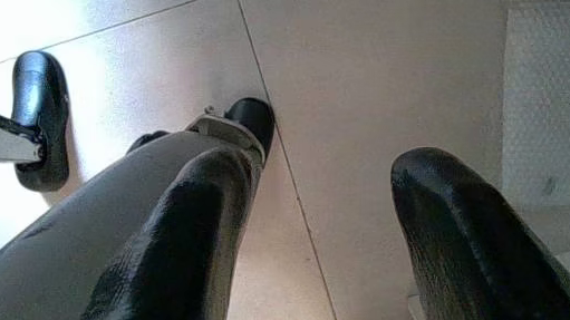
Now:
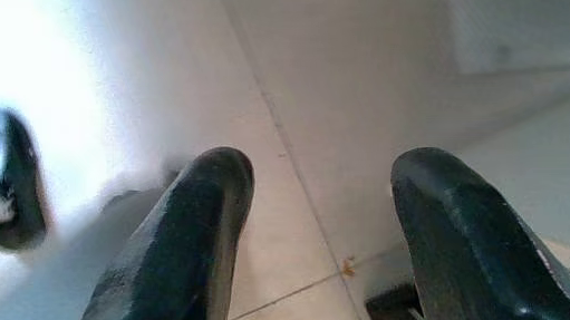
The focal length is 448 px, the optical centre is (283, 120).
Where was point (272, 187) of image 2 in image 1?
[295, 288]
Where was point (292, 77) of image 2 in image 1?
[328, 187]
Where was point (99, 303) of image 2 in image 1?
on the gripper
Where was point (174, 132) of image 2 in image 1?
hidden
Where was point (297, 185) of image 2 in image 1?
[320, 288]
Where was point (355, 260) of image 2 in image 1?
out of view
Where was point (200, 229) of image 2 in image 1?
on the gripper
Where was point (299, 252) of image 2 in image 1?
out of view
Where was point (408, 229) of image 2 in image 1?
on the gripper
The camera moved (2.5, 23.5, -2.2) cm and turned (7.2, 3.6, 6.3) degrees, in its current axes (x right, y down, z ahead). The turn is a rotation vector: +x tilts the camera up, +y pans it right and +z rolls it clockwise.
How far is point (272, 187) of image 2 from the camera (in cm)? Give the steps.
In image 1: (295, 288)
Lens distortion: small
With the camera's turn undone = (295, 288) rotated by (-7.2, -3.6, -6.3) degrees = (289, 355)
Shift in y = 355 − 187 = 168 px
Pixels from centre = 355 − 120 = 235 px
Depth = (focal length × move down − pixels from centre × move ahead) ÷ shift = (448 × 23.5 − 235 × (-2.2)) ÷ 168 = (10528 − (-517)) ÷ 168 = 11045 ÷ 168 = 65.7 cm
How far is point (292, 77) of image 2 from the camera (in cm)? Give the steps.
In image 1: (328, 187)
Lens distortion: small
With the camera's turn undone = (328, 187) rotated by (-7.2, -3.6, -6.3) degrees = (311, 241)
Shift in y = 241 − 77 = 164 px
Pixels from centre = 241 − 120 = 121 px
Depth = (focal length × move down − pixels from centre × move ahead) ÷ shift = (448 × 23.5 − 121 × (-2.2)) ÷ 164 = (10528 − (-266.2)) ÷ 164 = 10794.2 ÷ 164 = 65.8 cm
